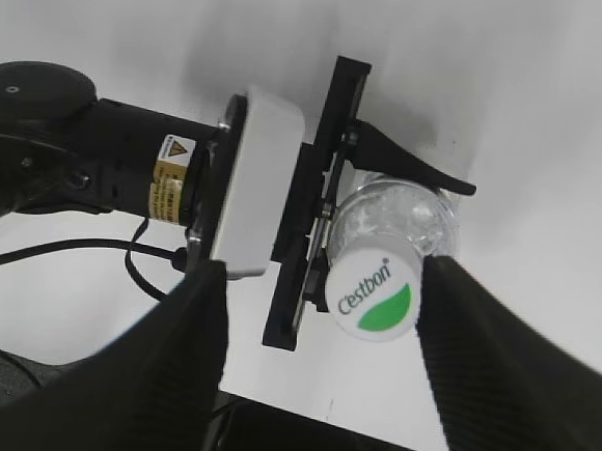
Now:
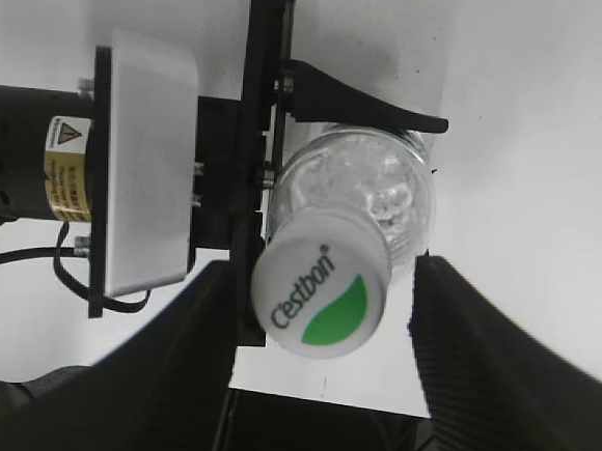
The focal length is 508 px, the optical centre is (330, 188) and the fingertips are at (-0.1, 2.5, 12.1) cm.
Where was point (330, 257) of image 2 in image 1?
[388, 267]
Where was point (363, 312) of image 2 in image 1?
[406, 311]
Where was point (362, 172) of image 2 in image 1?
[406, 215]
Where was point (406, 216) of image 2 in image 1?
[436, 251]
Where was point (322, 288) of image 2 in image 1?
[379, 289]
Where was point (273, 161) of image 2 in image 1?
[330, 196]
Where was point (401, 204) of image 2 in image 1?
[432, 243]
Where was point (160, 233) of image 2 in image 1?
[254, 236]
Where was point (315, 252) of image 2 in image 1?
[378, 262]
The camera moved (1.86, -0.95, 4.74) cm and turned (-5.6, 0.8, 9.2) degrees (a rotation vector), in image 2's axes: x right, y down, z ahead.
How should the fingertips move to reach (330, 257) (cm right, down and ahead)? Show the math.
Match in image 1: (388, 267)
Lens distortion: small
With the camera's turn undone = (388, 267) rotated by (5.6, -0.8, -9.2) degrees = (388, 207)
Parallax in x = 388 - 330 = 58 px
Pixels from centre = 388 - 330 = 58 px
Depth = (focal length * move right - pixels from centre * move ahead) / parallax = (508 * 1.86 - 58 * 4.74) / 58 = (944.88 - 274.92) / 58 = 669.96 / 58 = 11.6 cm
Right of the camera = (x - centre x) * depth / focal length = (330 - 330) * 11.6 / 508 = 0.0 cm
Down from the camera = (y - centre y) * depth / focal length = (257 - 188) * 11.6 / 508 = 1.6 cm
From the fingertips = (right, down, depth) - fingertips = (0.0, 1.6, 11.6) - (-0.1, 2.5, 12.1) = (0.1, -0.9, -0.5) cm
Between the fingers? maybe
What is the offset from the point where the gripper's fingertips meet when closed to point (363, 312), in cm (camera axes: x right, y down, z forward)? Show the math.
Match in image 1: (406, 311)
Lens distortion: small
With the camera's turn undone = (406, 311) rotated by (5.6, -0.8, -9.2) degrees = (412, 247)
Parallax in y = 247 - 312 = -65 px
Pixels from centre = 247 - 188 = 59 px
Depth = (focal length * move down - pixels from centre * move ahead) / parallax = (508 * (-0.95) - 59 * 4.74) / (-65) = (-482.6 - 279.66) / (-65) = -762.26 / (-65) = 11.7 cm
Right of the camera = (x - centre x) * depth / focal length = (363 - 330) * 11.7 / 508 = 0.8 cm
Down from the camera = (y - centre y) * depth / focal length = (312 - 188) * 11.7 / 508 = 2.9 cm
From the fingertips = (right, down, depth) - fingertips = (0.8, 2.9, 11.7) - (-0.1, 2.5, 12.1) = (0.9, 0.4, -0.4) cm
Between the fingers? yes
